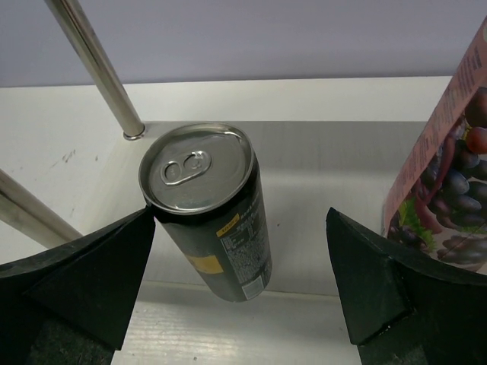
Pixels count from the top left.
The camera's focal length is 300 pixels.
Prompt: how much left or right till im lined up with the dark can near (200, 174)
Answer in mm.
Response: left: 17

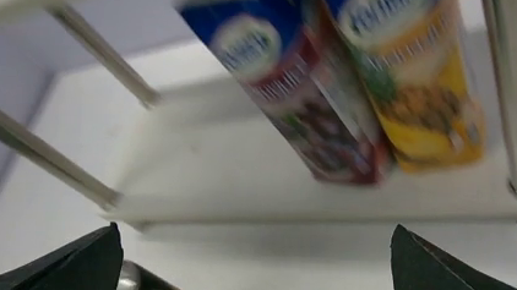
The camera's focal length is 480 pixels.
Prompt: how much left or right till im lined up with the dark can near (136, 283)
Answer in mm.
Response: left: 106

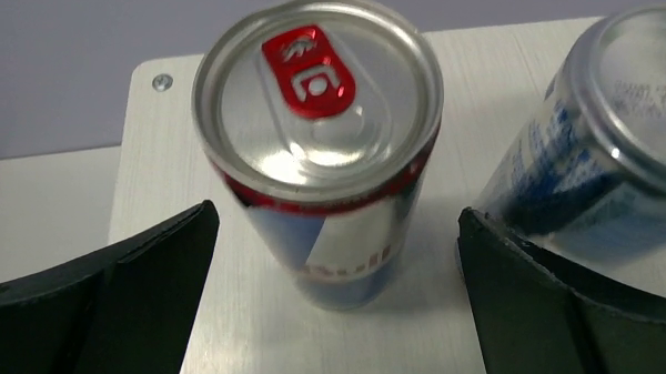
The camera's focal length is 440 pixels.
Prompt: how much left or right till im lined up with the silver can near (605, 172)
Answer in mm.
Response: right: 59

